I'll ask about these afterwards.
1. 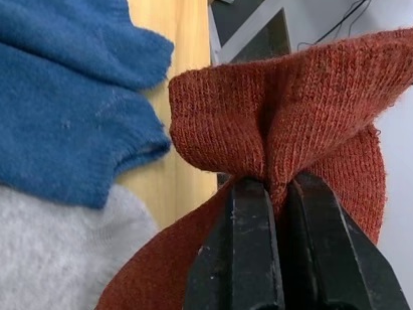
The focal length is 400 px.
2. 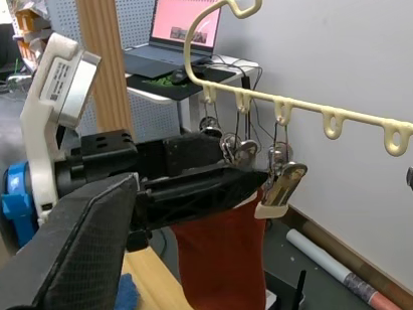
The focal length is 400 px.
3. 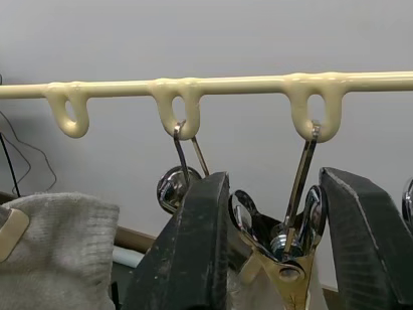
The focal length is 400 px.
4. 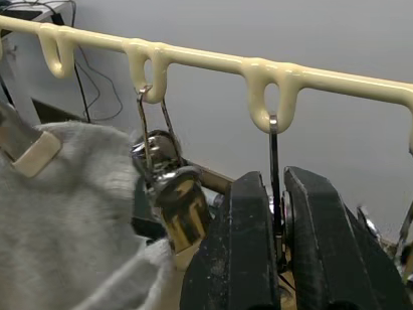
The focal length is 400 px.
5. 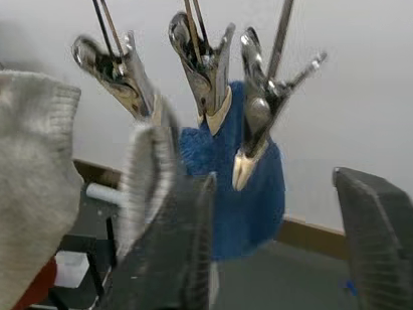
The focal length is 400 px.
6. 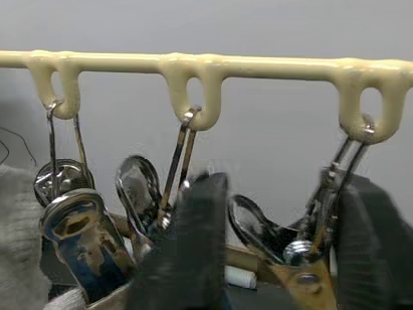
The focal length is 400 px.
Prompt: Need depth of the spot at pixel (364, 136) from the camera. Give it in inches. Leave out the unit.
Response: 3.5

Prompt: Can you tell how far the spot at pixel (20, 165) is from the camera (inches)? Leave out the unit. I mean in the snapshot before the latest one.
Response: 10.7

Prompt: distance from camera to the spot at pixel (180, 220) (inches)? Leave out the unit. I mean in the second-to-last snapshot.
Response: 3.0

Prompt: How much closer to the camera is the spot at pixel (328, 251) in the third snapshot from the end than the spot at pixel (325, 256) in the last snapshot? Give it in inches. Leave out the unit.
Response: 1.0

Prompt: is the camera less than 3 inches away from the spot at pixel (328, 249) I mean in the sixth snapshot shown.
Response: Nope

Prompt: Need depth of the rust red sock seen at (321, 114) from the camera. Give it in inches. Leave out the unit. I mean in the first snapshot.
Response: 3.4

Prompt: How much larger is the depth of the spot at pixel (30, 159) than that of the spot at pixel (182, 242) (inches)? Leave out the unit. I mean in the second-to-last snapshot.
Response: 7.9

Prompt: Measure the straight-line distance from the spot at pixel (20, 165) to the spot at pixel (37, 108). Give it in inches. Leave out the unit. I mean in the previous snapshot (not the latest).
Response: 1.6

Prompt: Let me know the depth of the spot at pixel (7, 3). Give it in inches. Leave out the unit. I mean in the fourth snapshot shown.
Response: 41.1

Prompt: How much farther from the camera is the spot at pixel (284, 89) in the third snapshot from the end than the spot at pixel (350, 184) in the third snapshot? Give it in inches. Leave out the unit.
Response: 1.0

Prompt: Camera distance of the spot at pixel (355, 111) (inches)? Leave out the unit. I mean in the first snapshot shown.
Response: 3.5

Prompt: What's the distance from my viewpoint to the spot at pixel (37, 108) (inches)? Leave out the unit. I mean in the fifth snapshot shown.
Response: 10.6

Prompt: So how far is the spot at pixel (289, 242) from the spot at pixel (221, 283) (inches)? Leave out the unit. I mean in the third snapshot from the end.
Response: 1.2

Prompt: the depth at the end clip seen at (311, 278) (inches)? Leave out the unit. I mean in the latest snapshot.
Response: 3.8

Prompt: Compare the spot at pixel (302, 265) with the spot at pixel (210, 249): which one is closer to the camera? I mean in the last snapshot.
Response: spot at pixel (210, 249)

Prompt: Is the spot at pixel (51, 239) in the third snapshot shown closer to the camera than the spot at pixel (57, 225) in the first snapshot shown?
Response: Yep

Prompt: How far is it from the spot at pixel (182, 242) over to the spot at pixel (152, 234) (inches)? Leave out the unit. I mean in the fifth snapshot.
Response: 0.3

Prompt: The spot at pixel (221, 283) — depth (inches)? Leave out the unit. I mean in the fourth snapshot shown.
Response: 2.5

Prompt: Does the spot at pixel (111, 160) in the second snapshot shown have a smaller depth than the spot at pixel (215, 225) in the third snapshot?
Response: Nope

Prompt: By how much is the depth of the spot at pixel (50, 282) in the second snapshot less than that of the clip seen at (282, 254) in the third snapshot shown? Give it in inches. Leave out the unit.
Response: 2.4

